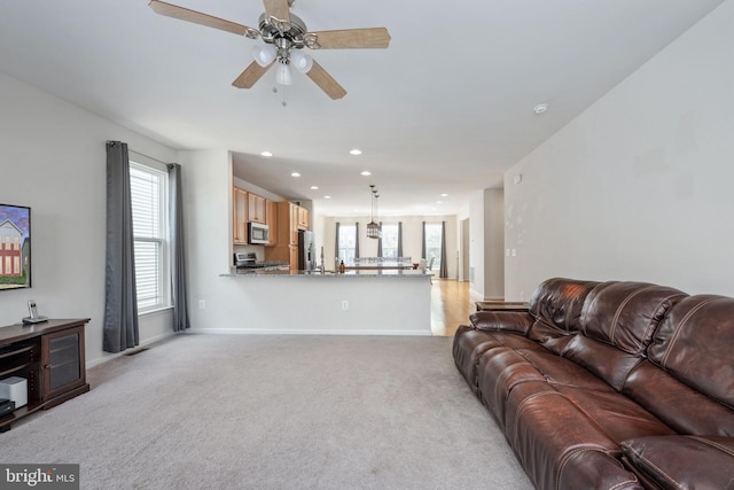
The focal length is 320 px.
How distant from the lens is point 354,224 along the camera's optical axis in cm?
1266

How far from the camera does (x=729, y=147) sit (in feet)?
6.00

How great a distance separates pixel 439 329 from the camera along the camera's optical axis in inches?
189

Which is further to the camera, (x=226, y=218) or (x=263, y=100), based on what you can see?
(x=226, y=218)

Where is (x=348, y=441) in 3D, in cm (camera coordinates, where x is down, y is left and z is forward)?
(122, 12, 202)

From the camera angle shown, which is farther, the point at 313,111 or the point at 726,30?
the point at 313,111

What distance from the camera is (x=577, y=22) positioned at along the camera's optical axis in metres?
1.95

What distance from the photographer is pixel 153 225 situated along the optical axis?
423cm

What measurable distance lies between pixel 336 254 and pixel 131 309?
912cm

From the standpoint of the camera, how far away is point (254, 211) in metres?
6.10

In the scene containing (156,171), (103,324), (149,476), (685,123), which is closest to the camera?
(149,476)

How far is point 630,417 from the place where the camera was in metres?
1.45

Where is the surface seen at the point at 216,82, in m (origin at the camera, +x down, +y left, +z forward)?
(-1.33, 1.23, 2.64)

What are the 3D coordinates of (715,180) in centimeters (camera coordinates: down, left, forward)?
(-38, -206, 192)

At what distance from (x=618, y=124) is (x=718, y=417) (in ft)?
7.69

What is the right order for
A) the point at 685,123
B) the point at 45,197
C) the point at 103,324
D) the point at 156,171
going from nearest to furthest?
the point at 685,123
the point at 45,197
the point at 103,324
the point at 156,171

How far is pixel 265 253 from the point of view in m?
7.25

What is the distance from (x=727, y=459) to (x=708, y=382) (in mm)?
565

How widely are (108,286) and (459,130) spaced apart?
417 cm

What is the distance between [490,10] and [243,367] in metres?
3.56

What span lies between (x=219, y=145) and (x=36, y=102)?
68.3 inches

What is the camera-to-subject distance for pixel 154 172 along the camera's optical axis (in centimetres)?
419
